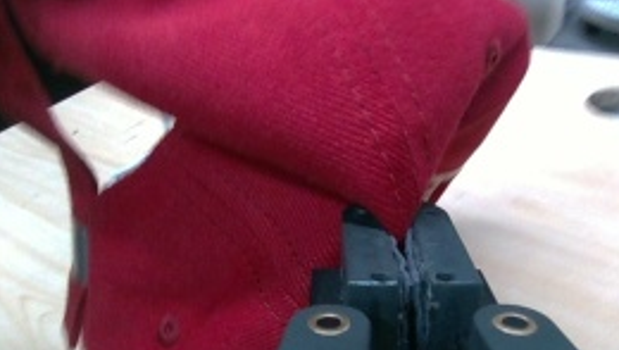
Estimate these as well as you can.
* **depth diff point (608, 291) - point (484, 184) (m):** -0.094
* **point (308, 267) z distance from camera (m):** 0.114
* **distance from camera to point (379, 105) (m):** 0.095
